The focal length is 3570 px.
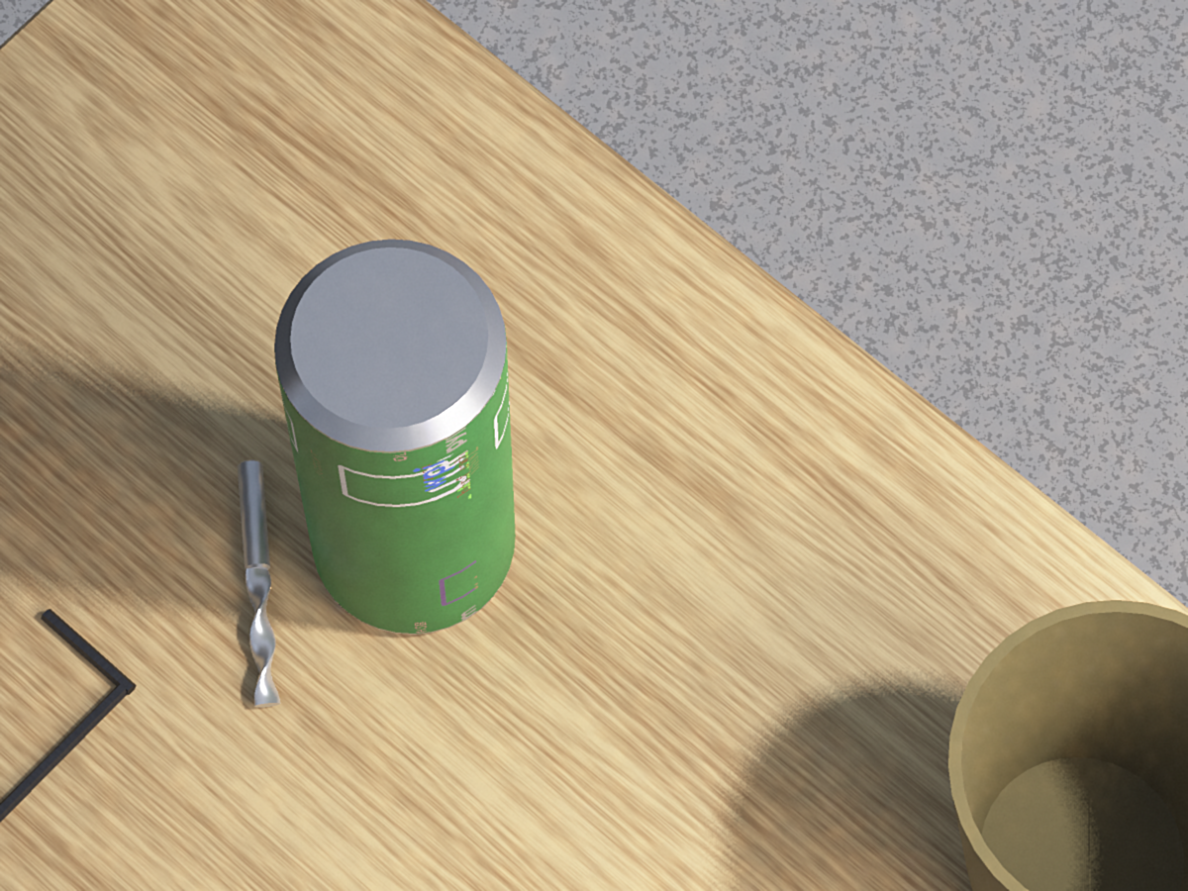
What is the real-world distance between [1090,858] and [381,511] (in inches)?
8.08

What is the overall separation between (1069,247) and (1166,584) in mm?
183

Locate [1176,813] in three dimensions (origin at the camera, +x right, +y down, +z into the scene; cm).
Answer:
(14.7, 9.3, 90.2)

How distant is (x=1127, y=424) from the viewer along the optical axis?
1.750m

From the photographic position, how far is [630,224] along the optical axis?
971 millimetres

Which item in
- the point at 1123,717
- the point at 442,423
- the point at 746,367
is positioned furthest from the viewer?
the point at 746,367

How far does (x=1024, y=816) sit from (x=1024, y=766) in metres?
0.012

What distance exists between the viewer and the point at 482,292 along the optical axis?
0.818 metres

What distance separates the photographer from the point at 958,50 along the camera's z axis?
5.996 feet

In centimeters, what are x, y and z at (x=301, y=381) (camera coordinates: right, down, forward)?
(-6.6, -1.4, 80.8)

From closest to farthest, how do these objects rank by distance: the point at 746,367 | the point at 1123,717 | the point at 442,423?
the point at 442,423 → the point at 1123,717 → the point at 746,367

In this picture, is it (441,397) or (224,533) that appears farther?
(224,533)

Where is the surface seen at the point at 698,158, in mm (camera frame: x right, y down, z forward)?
(53, -145, 1804)

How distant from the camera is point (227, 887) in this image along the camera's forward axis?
90.1 cm

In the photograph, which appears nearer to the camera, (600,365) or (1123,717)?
(1123,717)

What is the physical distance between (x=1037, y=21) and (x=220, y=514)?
3.220 feet

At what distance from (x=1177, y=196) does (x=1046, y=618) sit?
985mm

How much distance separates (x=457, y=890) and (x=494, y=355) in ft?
0.525

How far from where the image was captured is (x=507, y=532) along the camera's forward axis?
0.903 metres

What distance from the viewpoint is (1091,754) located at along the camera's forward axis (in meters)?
0.909

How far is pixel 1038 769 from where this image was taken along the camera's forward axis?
35.81 inches

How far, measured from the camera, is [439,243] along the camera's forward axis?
3.179 ft

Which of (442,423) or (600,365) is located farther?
(600,365)
